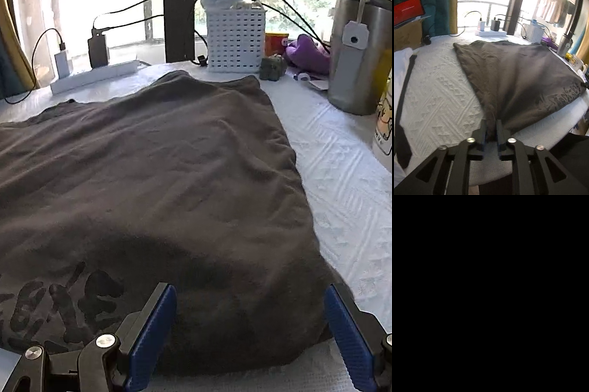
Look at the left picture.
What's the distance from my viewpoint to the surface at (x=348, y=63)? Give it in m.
The camera is 0.235 m from the surface at (x=348, y=63).
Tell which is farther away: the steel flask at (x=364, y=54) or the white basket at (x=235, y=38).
The white basket, it's more distant.
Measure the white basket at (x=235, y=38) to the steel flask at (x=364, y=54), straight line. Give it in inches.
8.5 in
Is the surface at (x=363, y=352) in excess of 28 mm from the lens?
Yes.
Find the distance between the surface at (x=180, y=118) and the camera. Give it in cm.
26.3 cm from the camera.
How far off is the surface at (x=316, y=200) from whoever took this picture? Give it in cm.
18.3 cm, roughly.
